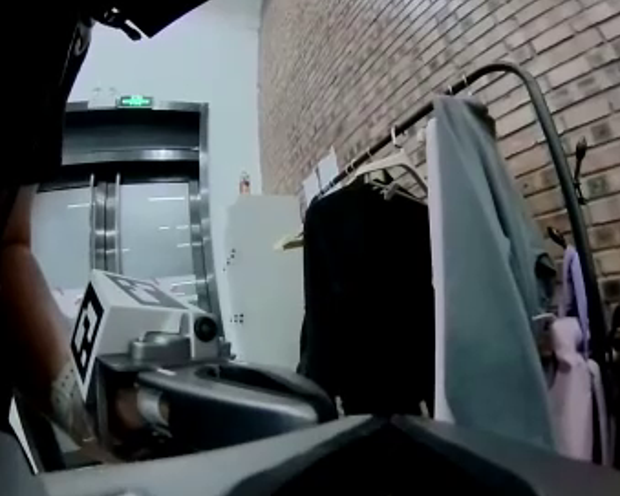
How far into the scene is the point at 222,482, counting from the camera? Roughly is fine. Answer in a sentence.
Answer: It's roughly 5 cm from the lens.
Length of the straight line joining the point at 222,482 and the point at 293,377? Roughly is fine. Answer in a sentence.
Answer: The distance is about 12 cm.
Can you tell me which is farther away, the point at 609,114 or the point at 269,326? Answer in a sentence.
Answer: That would be the point at 269,326.
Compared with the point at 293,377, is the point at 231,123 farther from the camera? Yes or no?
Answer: Yes
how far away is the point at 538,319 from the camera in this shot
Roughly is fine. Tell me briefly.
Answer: Roughly 28 cm.
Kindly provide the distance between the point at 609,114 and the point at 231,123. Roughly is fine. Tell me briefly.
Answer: About 315 cm.
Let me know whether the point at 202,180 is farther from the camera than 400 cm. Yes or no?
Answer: No
